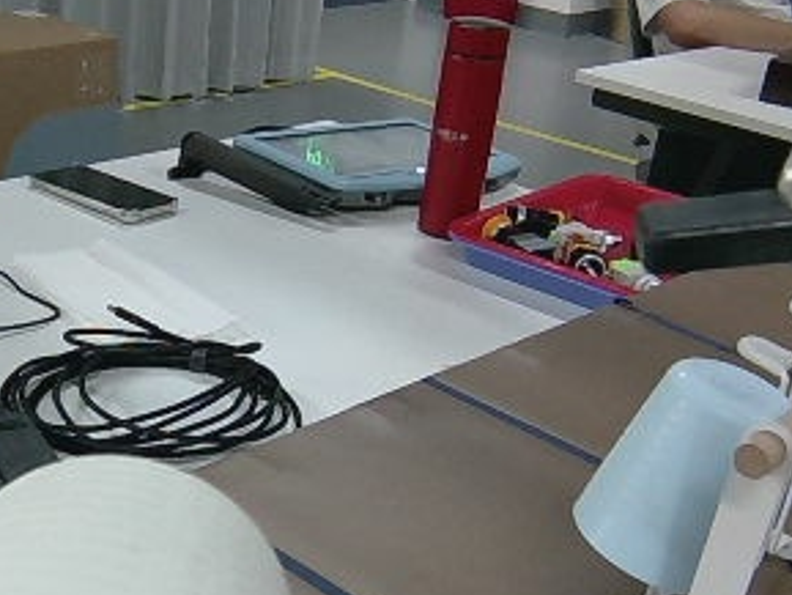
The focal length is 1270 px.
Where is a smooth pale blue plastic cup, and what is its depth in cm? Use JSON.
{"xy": [645, 511], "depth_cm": 53.3}
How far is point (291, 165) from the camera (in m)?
1.43
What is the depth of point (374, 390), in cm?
103.0
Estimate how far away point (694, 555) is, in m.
0.52
